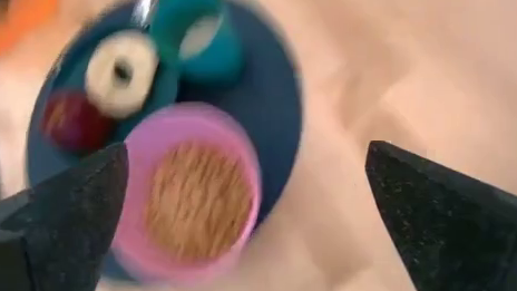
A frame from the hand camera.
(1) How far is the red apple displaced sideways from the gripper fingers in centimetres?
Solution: 16.2 centimetres to the left.
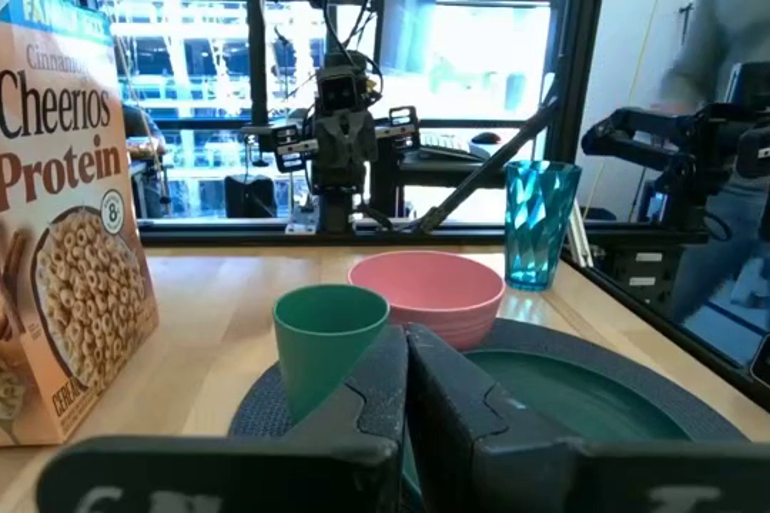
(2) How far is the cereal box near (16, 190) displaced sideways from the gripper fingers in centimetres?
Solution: 22.2 centimetres to the left.
